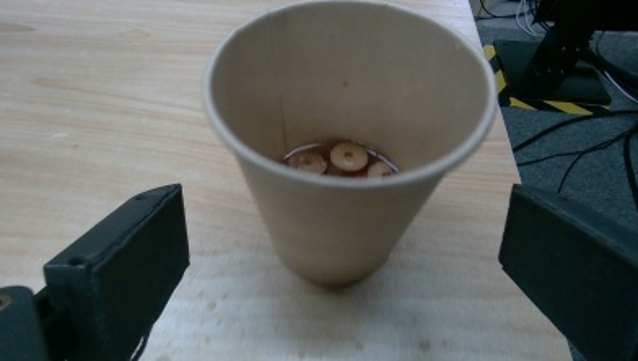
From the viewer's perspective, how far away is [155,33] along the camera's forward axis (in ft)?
0.80

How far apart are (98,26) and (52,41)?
0.03 metres

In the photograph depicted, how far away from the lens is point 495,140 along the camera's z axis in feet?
0.62

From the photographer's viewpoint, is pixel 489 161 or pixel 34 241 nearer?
pixel 34 241

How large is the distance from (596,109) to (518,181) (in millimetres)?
1235

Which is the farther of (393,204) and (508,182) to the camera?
(508,182)

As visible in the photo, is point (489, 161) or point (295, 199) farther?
point (489, 161)

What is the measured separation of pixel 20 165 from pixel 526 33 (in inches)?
61.35

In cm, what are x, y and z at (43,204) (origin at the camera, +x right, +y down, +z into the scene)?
(-12.8, 1.1, 16.0)

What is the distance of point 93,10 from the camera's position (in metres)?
0.26

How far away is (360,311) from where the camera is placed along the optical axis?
13.6 centimetres

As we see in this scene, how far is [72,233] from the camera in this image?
0.499ft

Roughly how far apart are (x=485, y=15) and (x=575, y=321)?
1.56 metres

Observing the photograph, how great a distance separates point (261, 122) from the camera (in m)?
0.13

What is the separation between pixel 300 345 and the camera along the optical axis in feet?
0.42

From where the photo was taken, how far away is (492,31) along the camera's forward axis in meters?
1.31

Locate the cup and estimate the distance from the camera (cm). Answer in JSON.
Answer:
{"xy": [352, 143], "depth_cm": 15.2}

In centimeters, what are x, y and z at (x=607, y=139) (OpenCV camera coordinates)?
(84.5, -12.2, 104.1)
